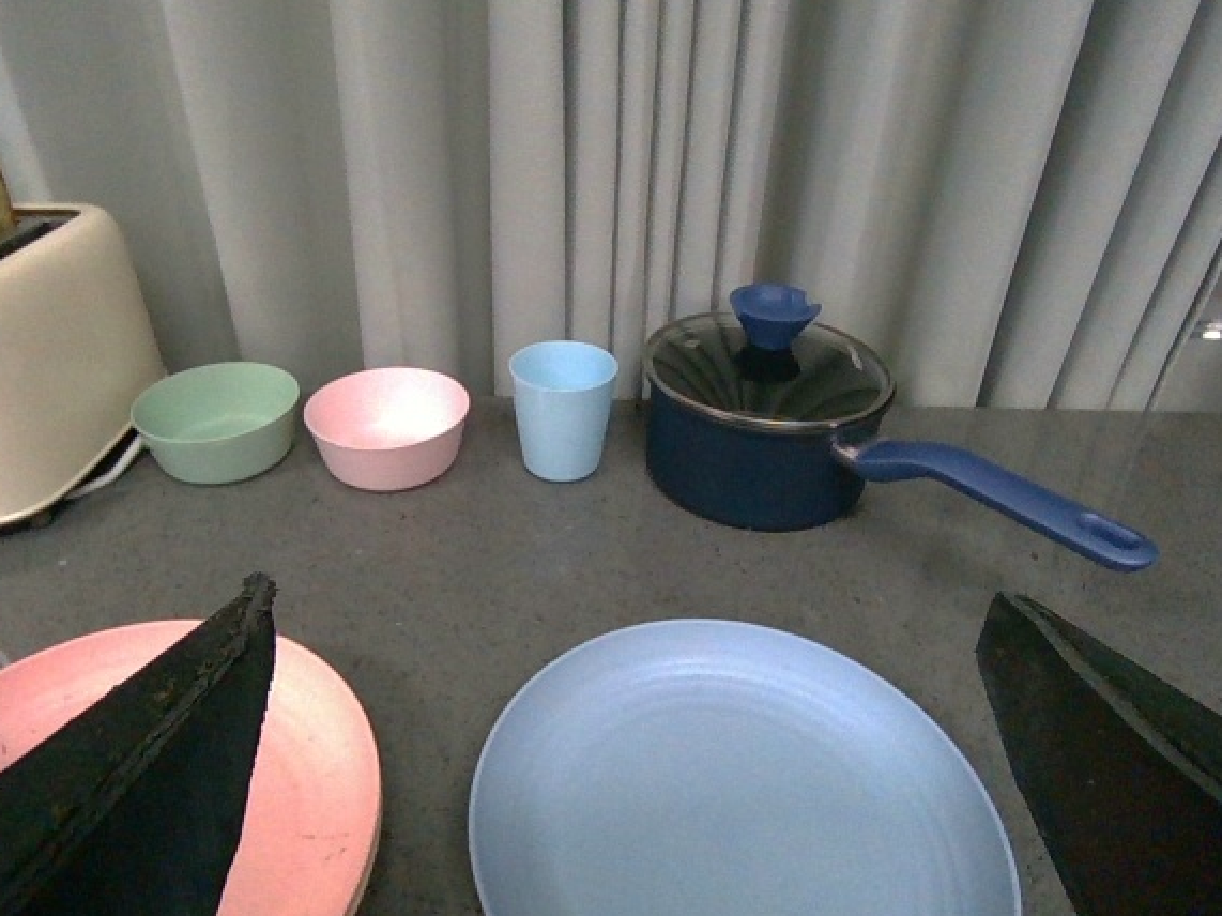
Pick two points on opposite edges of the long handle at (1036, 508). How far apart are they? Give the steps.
Real span: about 16.1 cm
Edges: (863, 445), (1156, 552)
Apparent span = sqrt((1156 - 863)^2 + (552 - 445)^2) = 312 px
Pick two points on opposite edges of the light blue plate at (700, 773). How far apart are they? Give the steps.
Real span: about 22.2 cm
Edges: (476, 774), (974, 774)
Apparent span = 974 - 476 = 498 px
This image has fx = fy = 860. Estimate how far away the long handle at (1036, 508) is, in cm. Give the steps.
Distance from the camera = focal length * real span / apparent span = 860 * 16.1 / 312 = 44.4 cm
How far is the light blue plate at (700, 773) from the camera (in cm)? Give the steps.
Distance from the camera = focal length * real span / apparent span = 860 * 22.2 / 498 = 38.3 cm
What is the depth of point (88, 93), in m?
0.631
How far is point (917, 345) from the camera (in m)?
0.725
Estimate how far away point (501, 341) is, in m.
0.713
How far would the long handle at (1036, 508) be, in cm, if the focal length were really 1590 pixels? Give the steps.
Distance from the camera = focal length * real span / apparent span = 1590 * 16.1 / 312 = 82.0 cm
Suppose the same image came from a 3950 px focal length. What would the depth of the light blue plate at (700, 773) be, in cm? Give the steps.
Distance from the camera = focal length * real span / apparent span = 3950 * 22.2 / 498 = 176.1 cm
